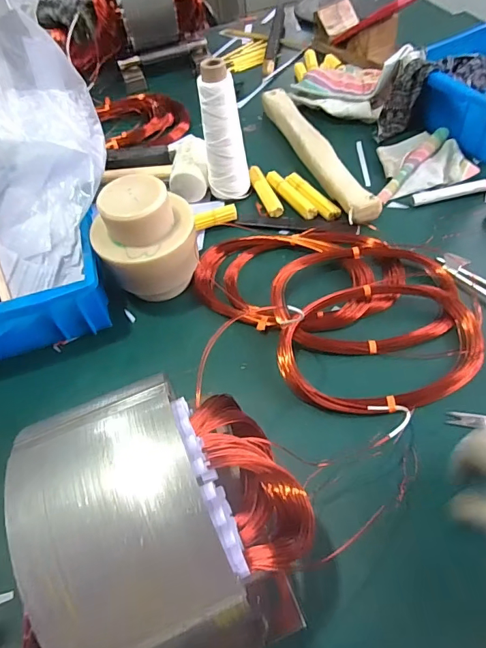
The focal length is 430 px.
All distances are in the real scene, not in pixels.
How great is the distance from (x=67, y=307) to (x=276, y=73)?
641mm

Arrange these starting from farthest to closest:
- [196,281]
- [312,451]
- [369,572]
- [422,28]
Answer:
[422,28], [196,281], [312,451], [369,572]

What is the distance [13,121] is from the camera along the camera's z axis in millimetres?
440

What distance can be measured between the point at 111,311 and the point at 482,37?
2.522 ft

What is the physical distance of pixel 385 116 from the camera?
2.204ft

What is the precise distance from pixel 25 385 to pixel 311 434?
0.31m

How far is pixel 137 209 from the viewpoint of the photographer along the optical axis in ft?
1.45

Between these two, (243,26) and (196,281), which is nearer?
(196,281)

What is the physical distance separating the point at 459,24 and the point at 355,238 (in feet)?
2.42

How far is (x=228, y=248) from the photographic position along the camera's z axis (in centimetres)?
52.9

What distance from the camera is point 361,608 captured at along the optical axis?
330 millimetres

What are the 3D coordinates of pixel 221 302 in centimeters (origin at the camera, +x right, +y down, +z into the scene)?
(-2.5, -2.6, 52.1)

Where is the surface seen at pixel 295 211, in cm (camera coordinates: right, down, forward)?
(7.2, -15.3, 58.7)

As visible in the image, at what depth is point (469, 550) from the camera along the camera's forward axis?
343 mm

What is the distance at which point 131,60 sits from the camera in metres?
0.84

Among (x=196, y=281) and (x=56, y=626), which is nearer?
(x=56, y=626)

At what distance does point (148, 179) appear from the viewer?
45.0 centimetres

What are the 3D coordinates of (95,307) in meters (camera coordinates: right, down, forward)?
(-0.159, -0.018, 0.469)

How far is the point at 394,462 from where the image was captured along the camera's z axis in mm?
383

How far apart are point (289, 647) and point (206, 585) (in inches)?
6.84

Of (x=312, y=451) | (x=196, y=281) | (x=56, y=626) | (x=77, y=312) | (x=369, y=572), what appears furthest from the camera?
(x=196, y=281)

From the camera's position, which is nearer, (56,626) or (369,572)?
(56,626)

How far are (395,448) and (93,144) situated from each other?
18.32 inches
